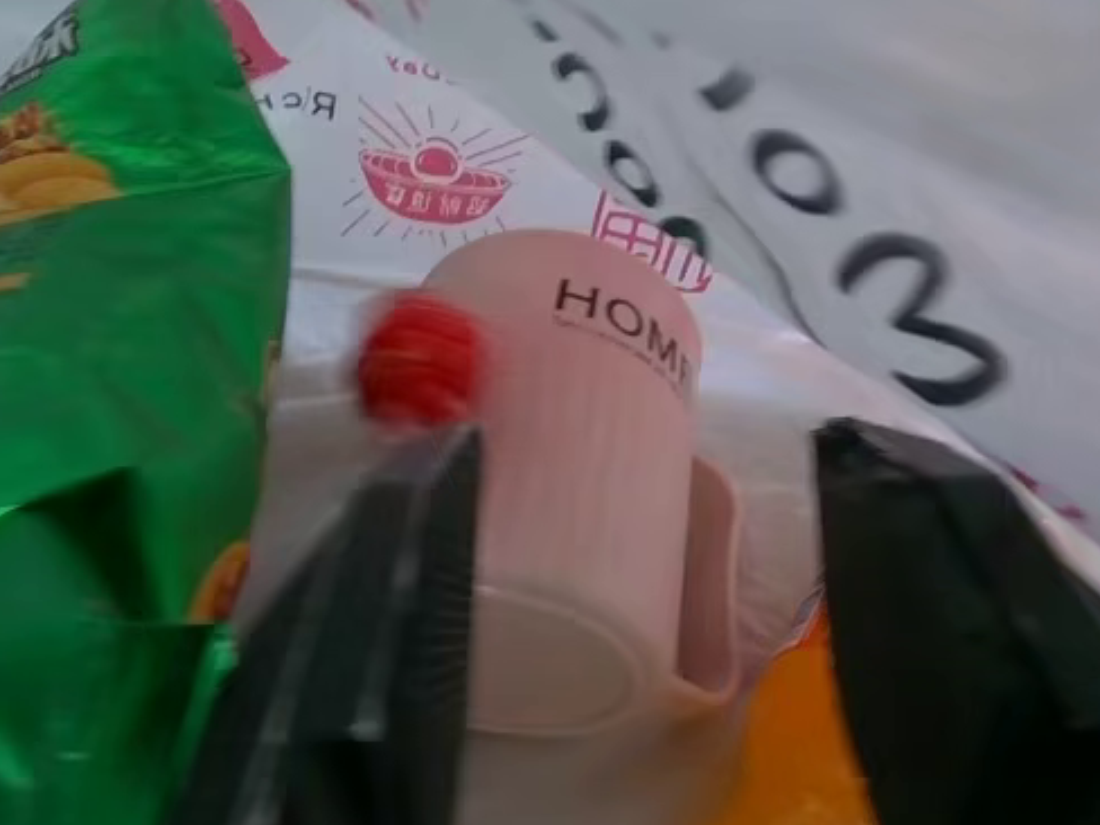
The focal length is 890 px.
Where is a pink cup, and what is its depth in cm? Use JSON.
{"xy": [616, 652], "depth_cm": 13.4}
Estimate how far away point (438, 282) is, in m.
0.160
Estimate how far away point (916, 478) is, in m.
0.079
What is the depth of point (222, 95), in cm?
14.6
